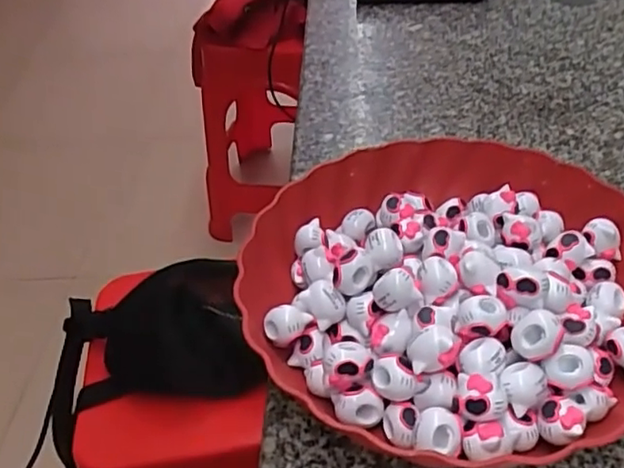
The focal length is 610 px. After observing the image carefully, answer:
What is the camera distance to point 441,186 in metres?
0.447

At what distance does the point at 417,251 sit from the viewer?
0.373 meters

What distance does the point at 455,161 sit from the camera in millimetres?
440

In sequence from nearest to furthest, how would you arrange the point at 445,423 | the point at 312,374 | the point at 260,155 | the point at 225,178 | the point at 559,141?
the point at 445,423, the point at 312,374, the point at 559,141, the point at 225,178, the point at 260,155

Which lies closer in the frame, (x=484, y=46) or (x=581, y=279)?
(x=581, y=279)

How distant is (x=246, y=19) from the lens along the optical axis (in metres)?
1.435

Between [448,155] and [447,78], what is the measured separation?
8.68 inches

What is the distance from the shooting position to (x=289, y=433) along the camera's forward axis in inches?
12.81

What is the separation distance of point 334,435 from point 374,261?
0.100 m

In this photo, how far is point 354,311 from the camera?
341mm

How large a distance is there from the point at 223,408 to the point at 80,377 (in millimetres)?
198

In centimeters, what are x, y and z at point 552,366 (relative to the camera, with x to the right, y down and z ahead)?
(12.0, 6.6, 29.8)

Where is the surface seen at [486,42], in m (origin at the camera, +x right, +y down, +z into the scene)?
(0.200, -0.219, 0.696)

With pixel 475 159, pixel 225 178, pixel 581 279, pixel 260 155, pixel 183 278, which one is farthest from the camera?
pixel 260 155

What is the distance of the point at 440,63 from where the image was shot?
25.95 inches

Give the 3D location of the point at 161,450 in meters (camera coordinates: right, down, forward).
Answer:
(-0.151, 0.218, 0.617)

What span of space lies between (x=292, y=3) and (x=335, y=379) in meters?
1.227

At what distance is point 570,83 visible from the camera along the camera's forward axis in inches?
23.87

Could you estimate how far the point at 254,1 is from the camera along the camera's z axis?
4.723ft

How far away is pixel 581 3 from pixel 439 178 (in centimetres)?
47.7

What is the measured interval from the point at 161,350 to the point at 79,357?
0.402ft

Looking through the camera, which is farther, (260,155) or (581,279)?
(260,155)

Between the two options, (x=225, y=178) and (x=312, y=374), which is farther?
(x=225, y=178)
